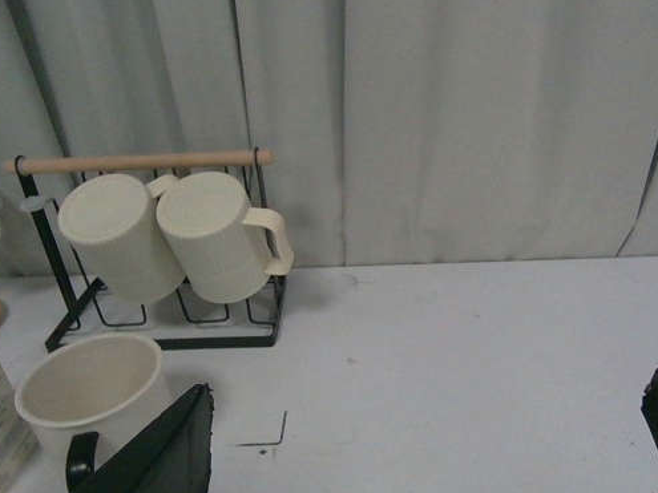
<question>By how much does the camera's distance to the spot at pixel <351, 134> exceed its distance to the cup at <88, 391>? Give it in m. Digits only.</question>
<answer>0.128</answer>
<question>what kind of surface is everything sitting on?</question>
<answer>a white tabletop</answer>
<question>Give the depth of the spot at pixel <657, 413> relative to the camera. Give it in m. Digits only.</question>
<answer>0.091</answer>
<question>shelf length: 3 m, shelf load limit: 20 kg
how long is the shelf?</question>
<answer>the shelf is 3 m long.</answer>
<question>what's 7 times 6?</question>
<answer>42</answer>
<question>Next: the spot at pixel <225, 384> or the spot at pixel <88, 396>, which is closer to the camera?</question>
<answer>spot at pixel <88, 396></answer>
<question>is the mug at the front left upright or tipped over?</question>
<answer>it's standing upright with its open top facing up.</answer>
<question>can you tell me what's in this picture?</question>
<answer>two pale mugs hang tilted on a black wire rack with a wooden bar, and another mug stands in front of it on a white table, with grey fabric behind.</answer>
